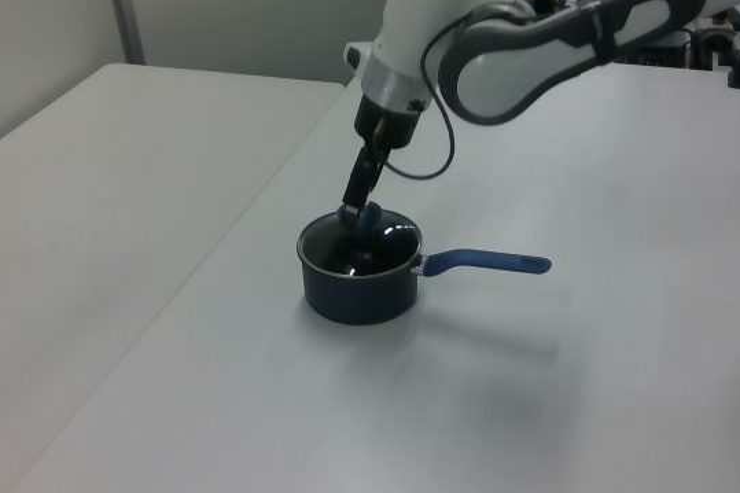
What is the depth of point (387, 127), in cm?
98.8
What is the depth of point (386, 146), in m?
1.00
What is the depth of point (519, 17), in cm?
87.7
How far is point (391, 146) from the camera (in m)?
1.01
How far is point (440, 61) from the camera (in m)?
0.94
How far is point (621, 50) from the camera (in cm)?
81.0
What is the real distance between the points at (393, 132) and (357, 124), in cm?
4.7
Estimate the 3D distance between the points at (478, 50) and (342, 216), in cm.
30.2
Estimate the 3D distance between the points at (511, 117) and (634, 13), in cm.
15.1
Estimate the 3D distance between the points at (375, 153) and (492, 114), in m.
0.19
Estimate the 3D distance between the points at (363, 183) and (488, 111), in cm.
20.1
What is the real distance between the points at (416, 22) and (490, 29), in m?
0.10
